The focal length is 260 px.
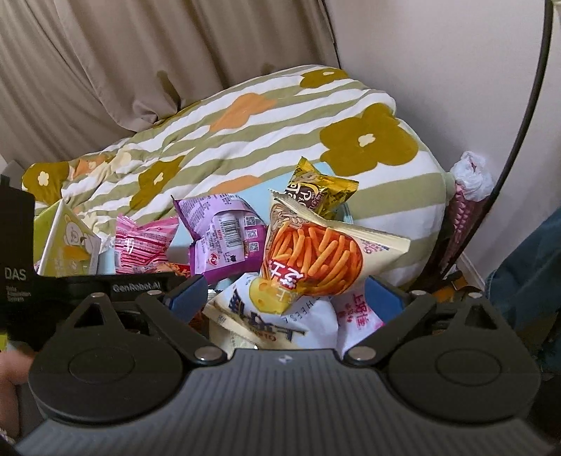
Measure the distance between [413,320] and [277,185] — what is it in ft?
1.068

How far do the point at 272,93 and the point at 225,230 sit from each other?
871 mm

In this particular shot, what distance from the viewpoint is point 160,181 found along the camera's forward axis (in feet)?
2.655

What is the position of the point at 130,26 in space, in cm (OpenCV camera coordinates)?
(-72.3, -90.6, 81.7)

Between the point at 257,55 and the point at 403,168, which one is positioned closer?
the point at 403,168

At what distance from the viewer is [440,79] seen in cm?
61.1

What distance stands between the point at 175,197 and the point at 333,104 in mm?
586

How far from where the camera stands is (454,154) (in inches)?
28.07

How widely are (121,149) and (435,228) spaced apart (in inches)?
50.33

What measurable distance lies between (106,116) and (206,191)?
1.005 metres

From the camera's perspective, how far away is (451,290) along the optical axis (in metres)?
0.862

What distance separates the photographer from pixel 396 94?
892 mm

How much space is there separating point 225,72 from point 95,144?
2.935ft

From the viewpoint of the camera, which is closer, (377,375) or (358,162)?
(377,375)

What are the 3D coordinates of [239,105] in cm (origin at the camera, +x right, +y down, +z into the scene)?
(-17.6, -44.6, 95.5)

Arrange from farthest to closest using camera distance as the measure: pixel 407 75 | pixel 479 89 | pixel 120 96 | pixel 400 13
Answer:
pixel 120 96 → pixel 407 75 → pixel 400 13 → pixel 479 89

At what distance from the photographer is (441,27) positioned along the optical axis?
1.561 ft

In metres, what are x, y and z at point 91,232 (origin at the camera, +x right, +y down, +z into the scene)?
(-0.358, 0.026, 0.388)

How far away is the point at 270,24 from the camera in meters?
1.049

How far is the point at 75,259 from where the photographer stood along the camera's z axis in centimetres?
31.5

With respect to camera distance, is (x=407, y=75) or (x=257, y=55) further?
(x=257, y=55)

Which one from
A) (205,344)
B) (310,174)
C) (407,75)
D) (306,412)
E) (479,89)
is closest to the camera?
(306,412)

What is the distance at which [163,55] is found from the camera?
38.27 inches
